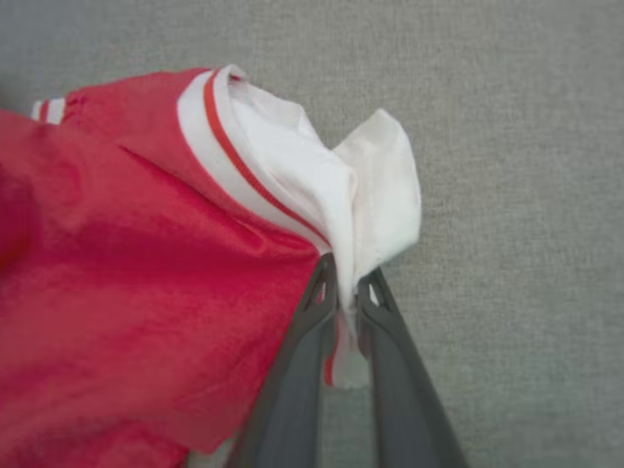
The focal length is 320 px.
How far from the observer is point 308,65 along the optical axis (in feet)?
0.485

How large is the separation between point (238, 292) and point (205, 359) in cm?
2.7

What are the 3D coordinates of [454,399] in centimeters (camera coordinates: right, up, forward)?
(5.1, -5.9, 11.0)

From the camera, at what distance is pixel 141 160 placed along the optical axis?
5.02 inches

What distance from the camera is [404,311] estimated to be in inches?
4.66

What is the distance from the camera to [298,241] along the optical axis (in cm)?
12.0

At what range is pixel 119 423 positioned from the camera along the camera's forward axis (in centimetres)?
12.1

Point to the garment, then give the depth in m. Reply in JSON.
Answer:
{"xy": [88, 260], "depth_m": 0.136}

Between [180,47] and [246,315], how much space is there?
134mm

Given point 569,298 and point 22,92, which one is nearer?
point 569,298

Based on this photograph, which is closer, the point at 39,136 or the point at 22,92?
the point at 39,136

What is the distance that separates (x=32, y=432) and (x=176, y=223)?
0.308 ft

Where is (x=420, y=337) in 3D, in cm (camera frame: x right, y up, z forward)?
(4.0, -3.9, 11.6)

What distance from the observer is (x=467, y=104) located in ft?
0.442

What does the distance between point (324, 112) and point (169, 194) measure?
0.238 ft

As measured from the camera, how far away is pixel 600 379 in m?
0.106

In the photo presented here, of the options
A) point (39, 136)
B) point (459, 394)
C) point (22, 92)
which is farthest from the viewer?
point (22, 92)

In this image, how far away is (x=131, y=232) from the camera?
0.124 metres
